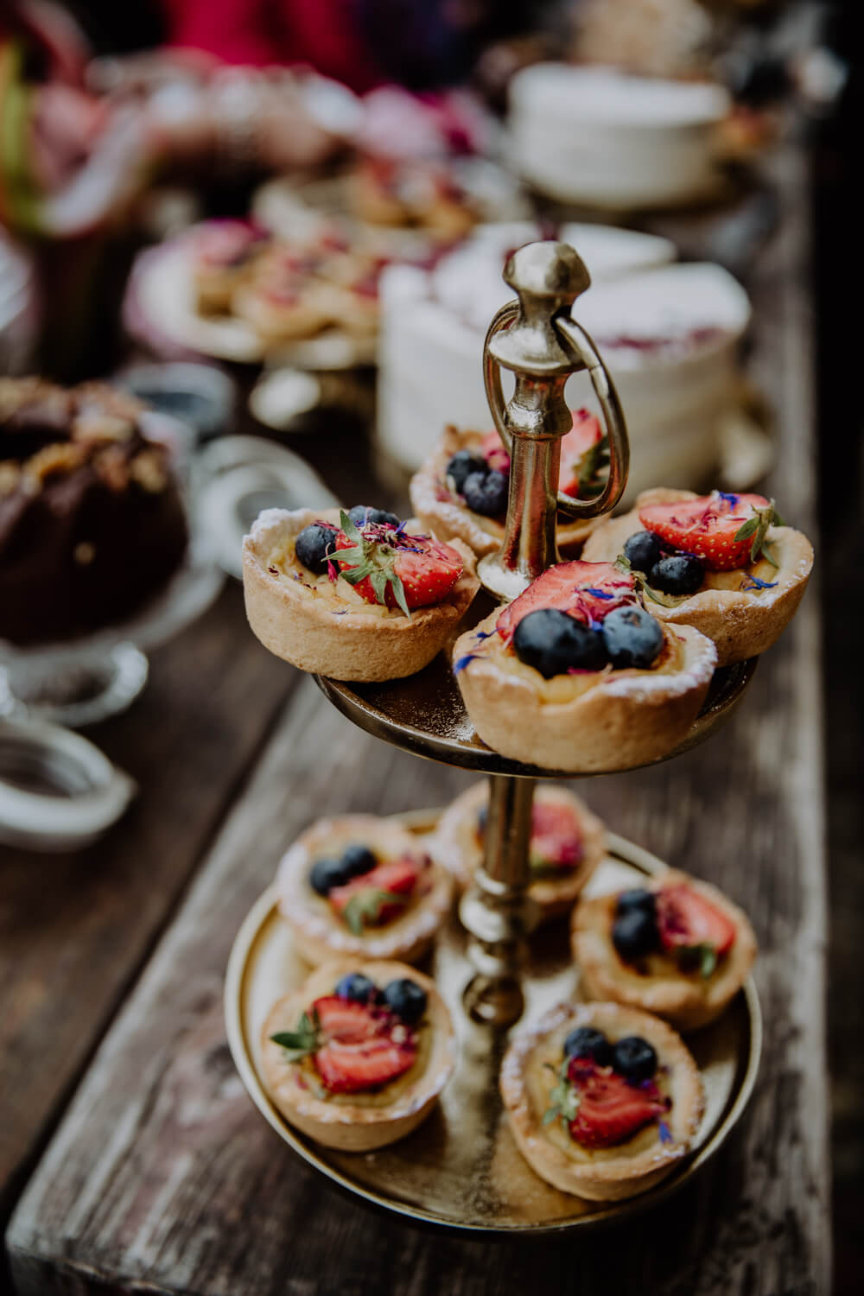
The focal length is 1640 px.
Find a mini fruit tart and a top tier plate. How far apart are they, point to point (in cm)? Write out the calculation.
Mini fruit tart: pixel (583, 673), depth ~ 51.2 cm
Top tier plate: pixel (454, 733), depth ~ 53.4 cm
Offset across the image ~ 4.5 cm
Depth offset = 53.4 - 51.2 = 2.2 cm
Total distance = sqrt(offset across the image**2 + depth offset**2) = sqrt(4.5**2 + 2.2**2) = 5.0 cm
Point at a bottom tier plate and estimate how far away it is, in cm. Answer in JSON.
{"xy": [470, 1103], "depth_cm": 64.9}
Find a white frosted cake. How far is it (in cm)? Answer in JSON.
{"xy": [622, 319], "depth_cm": 100.1}
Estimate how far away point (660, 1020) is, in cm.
65.9
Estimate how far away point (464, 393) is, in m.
0.950
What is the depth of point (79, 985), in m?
0.757
